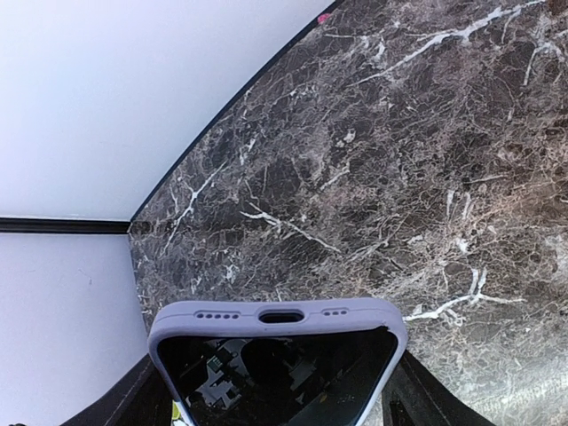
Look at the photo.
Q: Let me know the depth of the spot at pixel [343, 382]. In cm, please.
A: Approximately 8.3 centimeters.
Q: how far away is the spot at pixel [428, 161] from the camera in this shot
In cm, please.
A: Approximately 25.9 centimeters.
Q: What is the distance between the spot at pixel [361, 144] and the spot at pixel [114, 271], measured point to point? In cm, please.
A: Approximately 72.1 centimeters.
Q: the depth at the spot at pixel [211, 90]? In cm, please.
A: Approximately 45.4 centimeters.
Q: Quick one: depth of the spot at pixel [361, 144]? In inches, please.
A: Approximately 12.2 inches.
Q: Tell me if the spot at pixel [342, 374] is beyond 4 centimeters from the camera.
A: Yes.
